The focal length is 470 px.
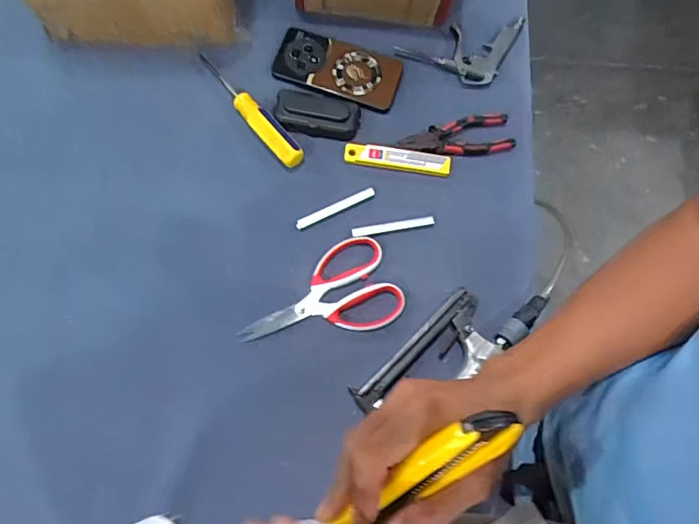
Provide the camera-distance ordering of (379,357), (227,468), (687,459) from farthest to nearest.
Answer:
1. (379,357)
2. (227,468)
3. (687,459)

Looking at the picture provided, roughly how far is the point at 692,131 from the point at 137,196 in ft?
5.31

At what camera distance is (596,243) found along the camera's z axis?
140.4cm

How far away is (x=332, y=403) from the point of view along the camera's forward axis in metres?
0.53

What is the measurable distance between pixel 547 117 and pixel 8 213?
4.612ft

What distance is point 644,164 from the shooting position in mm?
1465

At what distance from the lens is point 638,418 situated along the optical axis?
29.2cm

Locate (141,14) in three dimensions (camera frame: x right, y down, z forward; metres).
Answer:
(-0.252, -0.299, 0.573)

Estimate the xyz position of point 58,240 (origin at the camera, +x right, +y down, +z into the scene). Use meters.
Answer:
(-0.349, -0.026, 0.569)

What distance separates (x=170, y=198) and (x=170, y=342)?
17.9 centimetres

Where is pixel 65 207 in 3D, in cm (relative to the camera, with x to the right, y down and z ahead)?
(-35.4, -6.8, 59.2)

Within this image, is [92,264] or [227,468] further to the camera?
[92,264]

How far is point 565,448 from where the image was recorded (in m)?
0.36

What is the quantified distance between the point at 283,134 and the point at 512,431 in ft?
1.50

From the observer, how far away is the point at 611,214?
142.6 centimetres

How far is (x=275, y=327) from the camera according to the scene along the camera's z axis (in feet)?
1.80

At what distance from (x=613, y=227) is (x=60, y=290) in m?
1.43

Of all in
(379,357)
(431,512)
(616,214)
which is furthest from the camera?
(616,214)

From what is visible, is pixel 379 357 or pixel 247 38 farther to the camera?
pixel 247 38

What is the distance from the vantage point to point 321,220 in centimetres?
58.1

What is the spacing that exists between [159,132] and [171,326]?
26.3 cm

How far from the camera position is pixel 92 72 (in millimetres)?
623
